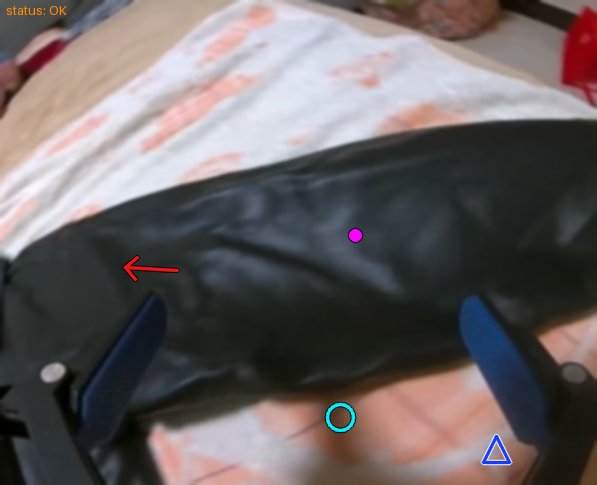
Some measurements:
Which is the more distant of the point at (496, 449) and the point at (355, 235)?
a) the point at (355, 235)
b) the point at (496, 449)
a)
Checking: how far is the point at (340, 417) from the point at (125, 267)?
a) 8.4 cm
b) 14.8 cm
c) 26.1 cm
b)
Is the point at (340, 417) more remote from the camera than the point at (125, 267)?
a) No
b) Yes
a)
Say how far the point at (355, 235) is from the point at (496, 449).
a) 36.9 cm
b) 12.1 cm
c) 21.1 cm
b)
